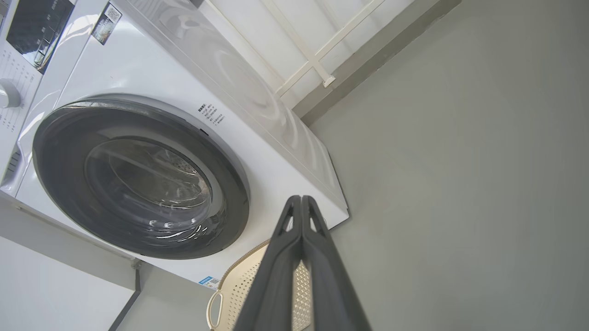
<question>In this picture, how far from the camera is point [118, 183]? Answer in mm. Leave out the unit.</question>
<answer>587</answer>
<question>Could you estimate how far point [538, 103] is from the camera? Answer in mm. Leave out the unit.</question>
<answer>458</answer>
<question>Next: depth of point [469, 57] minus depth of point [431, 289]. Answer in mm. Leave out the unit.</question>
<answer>308</answer>
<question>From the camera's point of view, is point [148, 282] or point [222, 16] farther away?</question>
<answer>point [148, 282]</answer>
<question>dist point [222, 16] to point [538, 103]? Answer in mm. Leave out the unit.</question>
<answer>1155</answer>
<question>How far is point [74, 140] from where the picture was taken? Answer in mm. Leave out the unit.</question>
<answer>426</answer>
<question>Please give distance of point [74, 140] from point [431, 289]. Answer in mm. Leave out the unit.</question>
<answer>732</answer>
